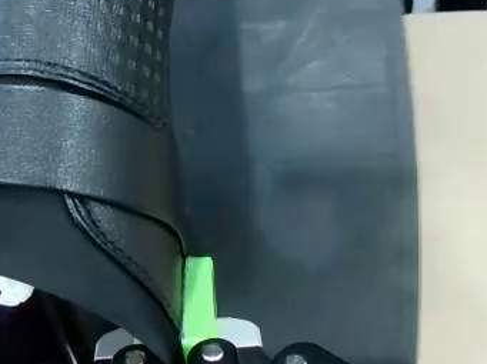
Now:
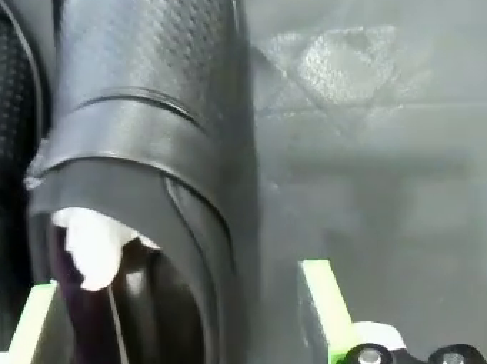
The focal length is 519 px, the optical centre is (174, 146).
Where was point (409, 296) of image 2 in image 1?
[311, 288]
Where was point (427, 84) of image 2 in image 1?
[319, 83]
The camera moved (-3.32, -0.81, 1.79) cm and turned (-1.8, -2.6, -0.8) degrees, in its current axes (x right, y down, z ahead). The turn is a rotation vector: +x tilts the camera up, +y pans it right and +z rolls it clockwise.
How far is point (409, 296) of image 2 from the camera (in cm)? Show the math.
In image 1: (311, 288)
Lens distortion: too large to triangulate
Estimated depth ~ 21.7 cm
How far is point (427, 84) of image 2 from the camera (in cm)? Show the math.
In image 1: (319, 83)
Lens distortion: too large to triangulate
Estimated depth ~ 20.7 cm
